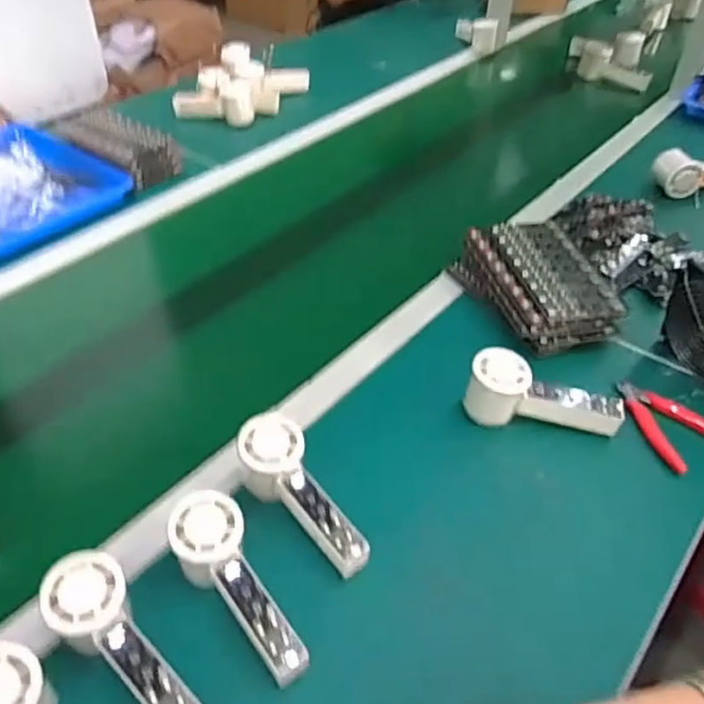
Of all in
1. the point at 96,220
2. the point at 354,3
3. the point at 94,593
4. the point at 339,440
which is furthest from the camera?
the point at 354,3

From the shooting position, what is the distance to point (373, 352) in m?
0.705

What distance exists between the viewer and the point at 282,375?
861mm

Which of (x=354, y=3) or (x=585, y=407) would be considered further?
(x=354, y=3)

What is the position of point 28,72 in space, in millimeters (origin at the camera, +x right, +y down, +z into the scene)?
(-1262, -1089, 2488)

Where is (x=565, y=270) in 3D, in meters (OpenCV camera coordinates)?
(0.252, -0.095, 0.757)

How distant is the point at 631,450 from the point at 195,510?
1.367 feet

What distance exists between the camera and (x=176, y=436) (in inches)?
32.94

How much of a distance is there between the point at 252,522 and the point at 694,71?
1230 millimetres

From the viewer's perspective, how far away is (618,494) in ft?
2.021

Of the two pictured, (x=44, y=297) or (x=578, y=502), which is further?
(x=44, y=297)

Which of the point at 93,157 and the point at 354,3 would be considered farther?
the point at 354,3

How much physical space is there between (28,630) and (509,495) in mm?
432

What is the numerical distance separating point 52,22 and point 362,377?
2478 mm

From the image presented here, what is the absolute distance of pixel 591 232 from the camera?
0.876m

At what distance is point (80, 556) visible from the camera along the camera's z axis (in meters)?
0.469

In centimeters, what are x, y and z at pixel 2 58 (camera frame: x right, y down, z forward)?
(-131.9, -110.3, 240.2)

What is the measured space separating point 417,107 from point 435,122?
5.3cm

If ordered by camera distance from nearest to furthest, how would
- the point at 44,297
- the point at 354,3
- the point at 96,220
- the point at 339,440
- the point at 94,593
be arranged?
the point at 94,593
the point at 339,440
the point at 44,297
the point at 96,220
the point at 354,3

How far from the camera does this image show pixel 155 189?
0.985 metres

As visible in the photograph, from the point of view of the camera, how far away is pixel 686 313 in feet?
2.233

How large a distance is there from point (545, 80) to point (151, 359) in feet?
5.048

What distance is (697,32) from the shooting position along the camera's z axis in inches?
48.54
